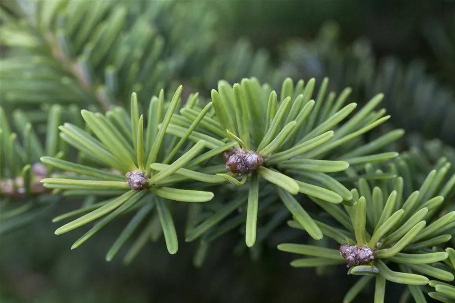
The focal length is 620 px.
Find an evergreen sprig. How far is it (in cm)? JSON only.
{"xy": [285, 148], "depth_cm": 14.2}
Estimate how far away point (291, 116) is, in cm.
13.4
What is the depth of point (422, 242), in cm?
13.0
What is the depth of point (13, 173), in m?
0.16
